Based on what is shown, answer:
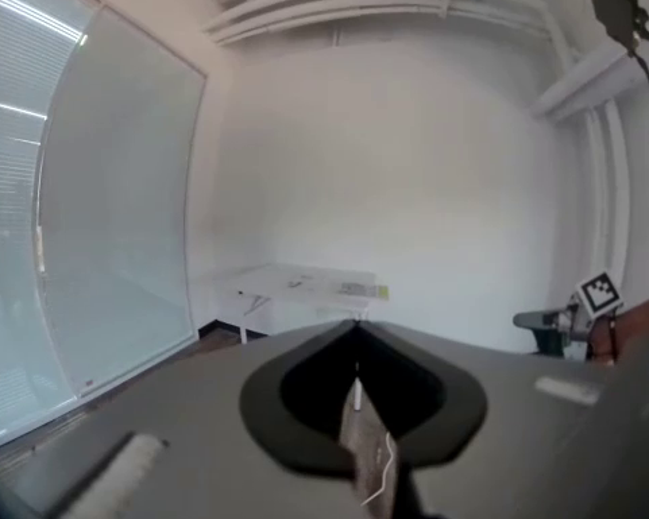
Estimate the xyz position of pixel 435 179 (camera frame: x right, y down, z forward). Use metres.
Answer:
(0.663, -0.471, 1.049)

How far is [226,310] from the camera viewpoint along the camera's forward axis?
1.771 m

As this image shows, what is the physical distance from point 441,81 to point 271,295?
5.436 feet

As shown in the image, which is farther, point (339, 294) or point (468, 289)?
point (468, 289)

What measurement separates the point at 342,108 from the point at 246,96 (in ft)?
2.924

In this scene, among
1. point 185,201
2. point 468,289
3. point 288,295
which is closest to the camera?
point 288,295

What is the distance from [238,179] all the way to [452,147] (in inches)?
61.76

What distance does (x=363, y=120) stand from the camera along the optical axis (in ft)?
3.653

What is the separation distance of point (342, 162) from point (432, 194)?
0.613 m

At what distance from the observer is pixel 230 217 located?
62.27 inches

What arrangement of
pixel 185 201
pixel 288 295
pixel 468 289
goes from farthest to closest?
pixel 185 201
pixel 468 289
pixel 288 295

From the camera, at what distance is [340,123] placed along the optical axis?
1.164m

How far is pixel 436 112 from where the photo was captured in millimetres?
951

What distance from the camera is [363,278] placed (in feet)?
3.855

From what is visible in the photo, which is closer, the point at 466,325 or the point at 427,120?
the point at 427,120

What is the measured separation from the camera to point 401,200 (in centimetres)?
114.2

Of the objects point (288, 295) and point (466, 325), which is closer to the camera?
point (288, 295)

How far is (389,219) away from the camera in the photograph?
3.898 ft

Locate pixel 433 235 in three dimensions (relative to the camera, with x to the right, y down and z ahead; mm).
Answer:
(660, -136, 1118)

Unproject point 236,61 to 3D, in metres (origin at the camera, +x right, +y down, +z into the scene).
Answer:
(-0.872, -1.741, 1.281)

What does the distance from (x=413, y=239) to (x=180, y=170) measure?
65.55 inches

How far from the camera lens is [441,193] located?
1.052 meters

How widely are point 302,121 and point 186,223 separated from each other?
113.9 cm
